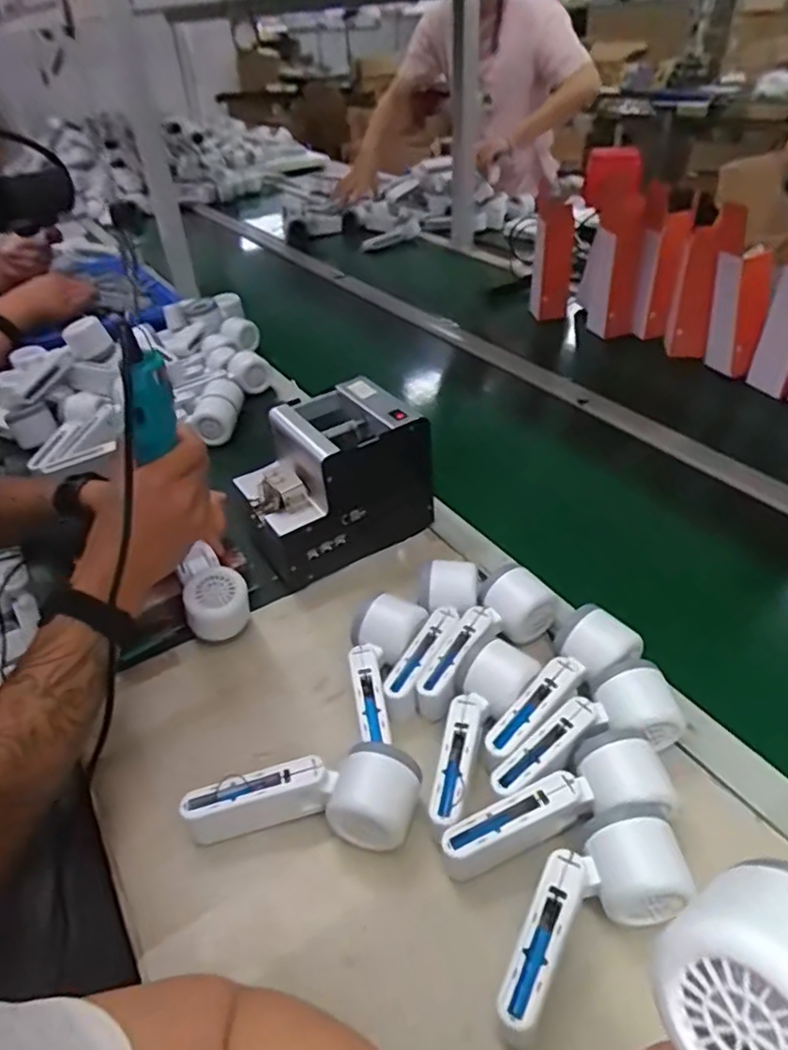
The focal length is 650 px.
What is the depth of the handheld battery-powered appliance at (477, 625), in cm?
58.1
